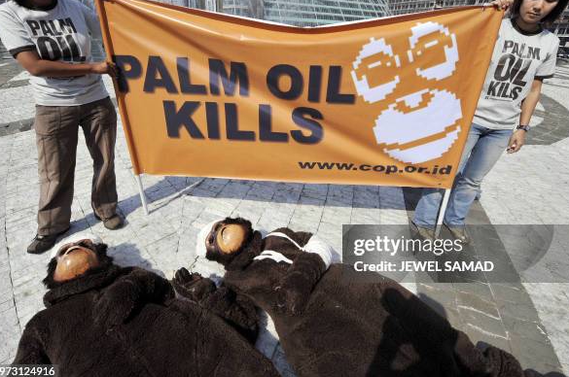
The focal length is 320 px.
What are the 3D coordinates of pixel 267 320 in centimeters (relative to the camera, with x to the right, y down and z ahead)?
(-14, 111, 274)

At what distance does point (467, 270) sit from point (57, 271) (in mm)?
3608

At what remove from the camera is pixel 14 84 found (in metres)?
9.70

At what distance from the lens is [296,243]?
268 cm

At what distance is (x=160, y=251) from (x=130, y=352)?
165cm

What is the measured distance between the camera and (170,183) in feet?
15.5

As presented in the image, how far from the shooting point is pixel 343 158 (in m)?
3.26

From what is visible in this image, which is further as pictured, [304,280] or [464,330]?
[464,330]

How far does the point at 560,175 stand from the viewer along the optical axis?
5.44 meters

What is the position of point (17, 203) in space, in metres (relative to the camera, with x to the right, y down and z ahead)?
(-3.33, 0.19, 4.11)

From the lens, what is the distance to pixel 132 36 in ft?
9.53

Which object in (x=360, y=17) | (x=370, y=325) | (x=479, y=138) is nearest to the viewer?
(x=370, y=325)

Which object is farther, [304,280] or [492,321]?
[492,321]

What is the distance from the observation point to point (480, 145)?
3.31m

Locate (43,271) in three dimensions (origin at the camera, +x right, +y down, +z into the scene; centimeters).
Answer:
(-231, 80, 315)

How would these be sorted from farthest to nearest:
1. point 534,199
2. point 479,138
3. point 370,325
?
point 534,199 → point 479,138 → point 370,325

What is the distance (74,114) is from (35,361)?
2183mm

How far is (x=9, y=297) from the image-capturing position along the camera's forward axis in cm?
287

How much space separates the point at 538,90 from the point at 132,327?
3947 millimetres

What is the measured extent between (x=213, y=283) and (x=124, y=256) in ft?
4.41

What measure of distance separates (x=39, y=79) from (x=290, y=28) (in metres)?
2.34

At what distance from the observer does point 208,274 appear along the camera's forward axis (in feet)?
10.5
